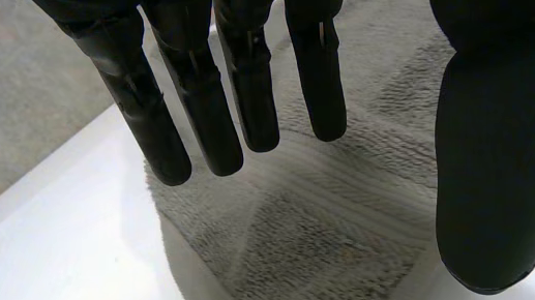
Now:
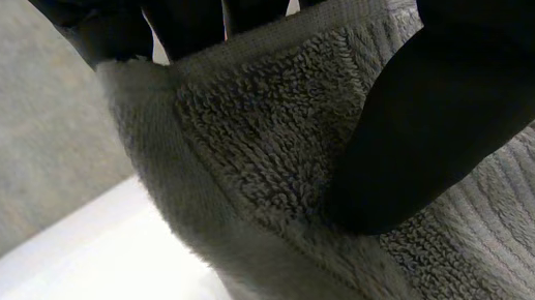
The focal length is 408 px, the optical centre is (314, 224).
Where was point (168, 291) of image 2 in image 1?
[111, 203]
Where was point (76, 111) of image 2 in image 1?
[18, 68]
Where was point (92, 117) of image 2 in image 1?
[36, 72]
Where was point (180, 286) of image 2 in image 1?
[120, 198]
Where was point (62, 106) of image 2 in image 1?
[4, 64]
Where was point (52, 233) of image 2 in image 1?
[20, 185]
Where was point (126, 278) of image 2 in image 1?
[81, 203]
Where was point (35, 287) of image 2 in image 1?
[10, 226]
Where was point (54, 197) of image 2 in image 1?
[16, 152]
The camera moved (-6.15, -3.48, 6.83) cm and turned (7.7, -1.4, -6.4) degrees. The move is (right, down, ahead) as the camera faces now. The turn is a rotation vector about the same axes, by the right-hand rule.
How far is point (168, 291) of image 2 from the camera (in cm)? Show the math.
Same point in image 1: (111, 203)
Lens distortion: small
Corrected for the turn = (111, 203) rotated by (-7.7, 1.4, 6.4) degrees = (124, 236)
Parallax in y = 236 - 291 = -55 px
Pixels from centre = 236 - 224 = 12 px
Depth = (focal length × move down - pixels from centre × move ahead) / parallax = (408 × (-3.48) - 12 × 6.83) / (-55) = (-1419.84 - 81.96) / (-55) = -1501.8 / (-55) = 27.3 cm
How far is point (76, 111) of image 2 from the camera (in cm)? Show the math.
Same point in image 1: (18, 68)
Lens distortion: small
Corrected for the turn = (18, 68) rotated by (-7.7, 1.4, 6.4) degrees = (61, 101)
Parallax in x = 61 - 76 = -15 px
Pixels from centre = 61 - 314 = -253 px
Depth = (focal length × move right - pixels from centre × move ahead) / parallax = (408 × (-6.15) - (-253) × 6.83) / (-15) = (-2509.2 - (-1727.99)) / (-15) = -781.21 / (-15) = 52.1 cm
